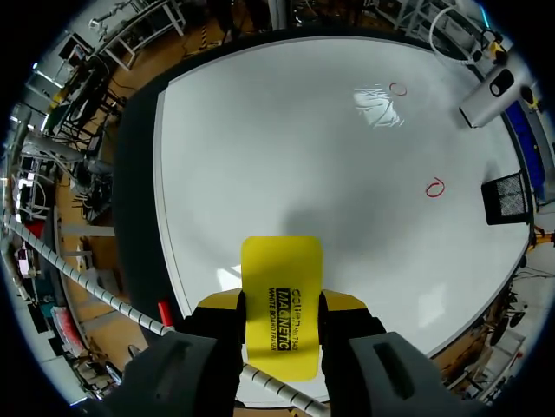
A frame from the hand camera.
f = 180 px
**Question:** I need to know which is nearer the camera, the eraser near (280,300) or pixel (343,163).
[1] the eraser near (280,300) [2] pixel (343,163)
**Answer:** 1

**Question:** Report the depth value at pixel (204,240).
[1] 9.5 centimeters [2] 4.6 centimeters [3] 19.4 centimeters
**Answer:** 3

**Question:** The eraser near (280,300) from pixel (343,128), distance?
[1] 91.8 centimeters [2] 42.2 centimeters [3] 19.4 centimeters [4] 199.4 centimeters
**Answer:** 3

